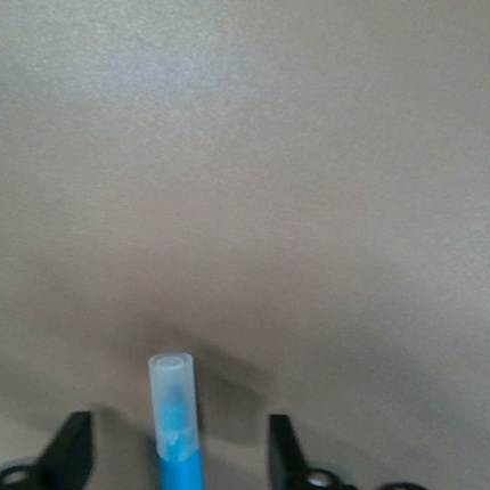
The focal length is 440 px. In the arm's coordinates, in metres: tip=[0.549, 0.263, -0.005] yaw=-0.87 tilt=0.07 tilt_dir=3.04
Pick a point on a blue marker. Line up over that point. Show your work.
Blue marker: at (170, 369)
Spot straight below the gripper: (183, 435)
Error right in the picture ≈ -0.003 m
Error up in the picture ≈ 0.027 m
Picture right, in the arm's axes = (cos(yaw), sin(yaw)) = (cos(-0.87), sin(-0.87)) = (0.645, -0.764)
Picture up, in the arm's axes = (-sin(yaw), cos(yaw)) = (0.764, 0.645)
Move = error right × picture right + error up × picture up = -0.003 × (0.645, -0.764) + 0.027 × (0.764, 0.645) = (0.019, 0.020) m
New position = tip + move = (0.549, 0.263) + (0.019, 0.020) = (0.568, 0.283) m
Distance to move = √(0.019² + 0.020²) = 0.028 m
Lined up before moving (within 0.02 m)? 0.028 ≥ 0.02, so no
